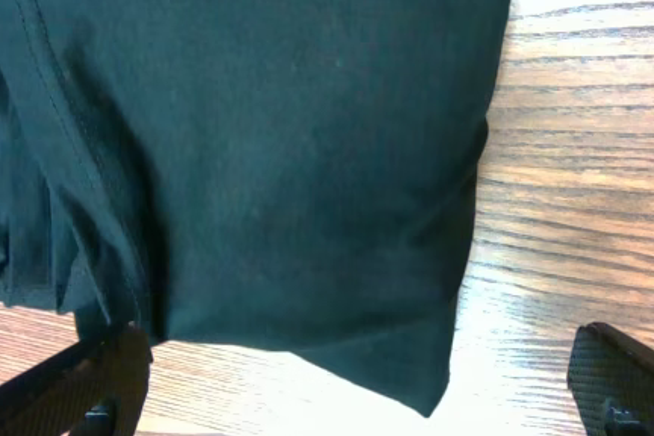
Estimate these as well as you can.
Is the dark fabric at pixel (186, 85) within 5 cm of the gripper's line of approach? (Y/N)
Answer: N
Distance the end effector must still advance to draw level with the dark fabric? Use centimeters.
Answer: approx. 11.3 cm
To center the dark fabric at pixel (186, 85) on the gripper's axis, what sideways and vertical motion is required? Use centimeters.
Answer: 6.7 cm left, 2.2 cm up
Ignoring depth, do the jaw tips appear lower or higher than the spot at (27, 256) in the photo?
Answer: lower
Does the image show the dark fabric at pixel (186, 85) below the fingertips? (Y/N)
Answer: N
